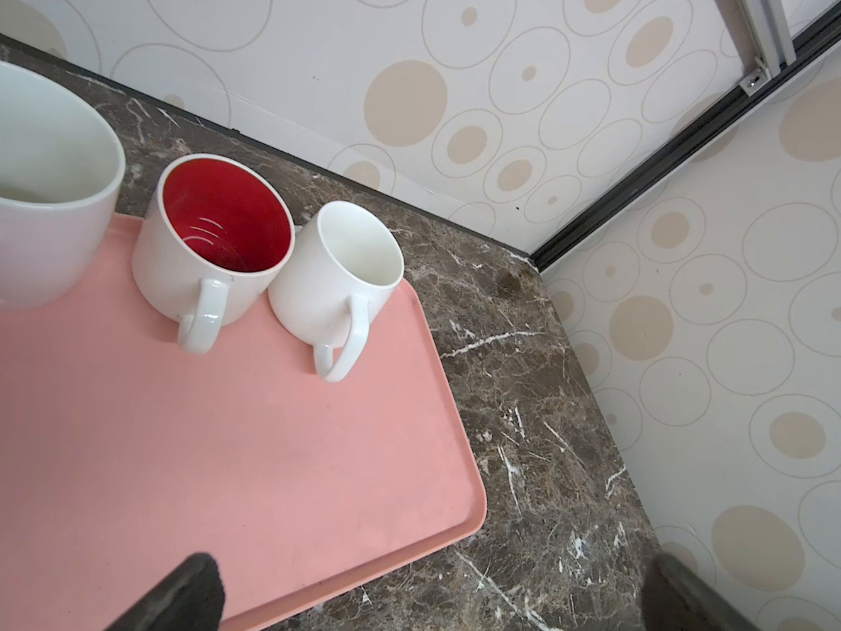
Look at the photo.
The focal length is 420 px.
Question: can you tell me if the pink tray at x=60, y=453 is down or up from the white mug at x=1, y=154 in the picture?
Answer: Down

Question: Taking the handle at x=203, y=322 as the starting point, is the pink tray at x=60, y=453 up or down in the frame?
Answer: Down

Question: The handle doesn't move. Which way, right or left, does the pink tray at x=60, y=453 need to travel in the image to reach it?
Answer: Right

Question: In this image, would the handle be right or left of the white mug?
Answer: Right

